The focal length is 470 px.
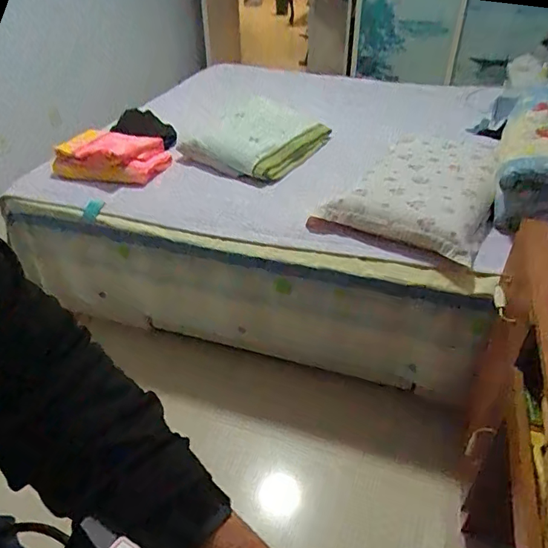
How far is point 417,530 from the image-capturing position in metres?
1.233

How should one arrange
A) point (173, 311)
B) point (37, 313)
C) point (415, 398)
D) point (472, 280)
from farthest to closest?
point (173, 311)
point (415, 398)
point (472, 280)
point (37, 313)

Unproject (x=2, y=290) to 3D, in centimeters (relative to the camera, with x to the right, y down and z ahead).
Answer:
(-17.4, 1.1, 30.3)

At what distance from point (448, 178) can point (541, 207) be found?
0.978 ft

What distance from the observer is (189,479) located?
30.8cm

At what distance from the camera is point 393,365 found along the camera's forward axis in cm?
129.6

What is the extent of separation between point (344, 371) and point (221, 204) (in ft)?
2.065

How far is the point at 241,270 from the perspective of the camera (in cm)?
133.5

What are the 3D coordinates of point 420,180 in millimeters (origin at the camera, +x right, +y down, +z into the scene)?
(407, -260, 1315)

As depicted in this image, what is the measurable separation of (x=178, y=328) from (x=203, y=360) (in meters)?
0.141

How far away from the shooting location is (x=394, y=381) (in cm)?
133.2

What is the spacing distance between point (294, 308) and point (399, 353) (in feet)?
1.013

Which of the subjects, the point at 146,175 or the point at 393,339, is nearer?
the point at 393,339

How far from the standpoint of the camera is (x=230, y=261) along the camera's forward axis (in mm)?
1342

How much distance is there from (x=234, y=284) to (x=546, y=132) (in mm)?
935

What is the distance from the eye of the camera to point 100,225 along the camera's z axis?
4.683ft

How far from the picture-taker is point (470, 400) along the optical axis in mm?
1229

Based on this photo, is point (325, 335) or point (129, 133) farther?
point (129, 133)

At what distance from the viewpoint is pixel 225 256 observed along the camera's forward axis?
134.0cm

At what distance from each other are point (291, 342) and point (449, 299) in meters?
0.468

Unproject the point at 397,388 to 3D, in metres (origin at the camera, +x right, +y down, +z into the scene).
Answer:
(0.353, 0.325, 1.347)

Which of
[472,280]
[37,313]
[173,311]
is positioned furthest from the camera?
[173,311]
